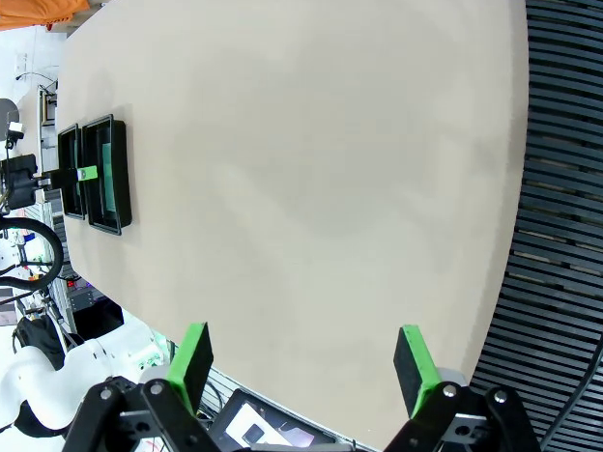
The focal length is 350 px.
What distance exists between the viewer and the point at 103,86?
507mm

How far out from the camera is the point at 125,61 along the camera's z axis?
455 millimetres

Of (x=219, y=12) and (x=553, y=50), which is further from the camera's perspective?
(x=219, y=12)

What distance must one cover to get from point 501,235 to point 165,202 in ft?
1.311

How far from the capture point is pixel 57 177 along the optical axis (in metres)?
0.462

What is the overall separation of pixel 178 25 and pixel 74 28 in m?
2.932

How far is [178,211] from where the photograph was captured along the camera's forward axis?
431 millimetres

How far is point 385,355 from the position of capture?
297 millimetres

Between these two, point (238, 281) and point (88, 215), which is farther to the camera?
point (88, 215)

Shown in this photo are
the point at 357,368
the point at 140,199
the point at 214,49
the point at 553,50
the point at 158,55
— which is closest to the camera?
the point at 553,50

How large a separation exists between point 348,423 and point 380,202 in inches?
9.73

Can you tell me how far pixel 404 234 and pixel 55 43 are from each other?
3.611 metres

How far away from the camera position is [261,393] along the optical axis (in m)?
0.412

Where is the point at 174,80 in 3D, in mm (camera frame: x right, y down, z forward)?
(-160, -185, 392)

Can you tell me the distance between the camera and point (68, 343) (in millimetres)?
1726

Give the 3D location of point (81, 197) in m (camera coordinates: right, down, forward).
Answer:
(-0.427, -0.059, 0.578)

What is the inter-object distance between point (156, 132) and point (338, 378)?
0.384 meters

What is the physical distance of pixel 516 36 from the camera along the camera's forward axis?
7.24 inches

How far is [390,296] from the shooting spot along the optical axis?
0.931 ft

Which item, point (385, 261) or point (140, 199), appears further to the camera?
point (140, 199)

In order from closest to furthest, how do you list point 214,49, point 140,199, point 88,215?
point 214,49 → point 140,199 → point 88,215

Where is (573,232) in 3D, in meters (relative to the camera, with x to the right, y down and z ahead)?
(0.176, 0.002, 0.175)

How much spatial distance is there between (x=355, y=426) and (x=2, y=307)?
3004 millimetres
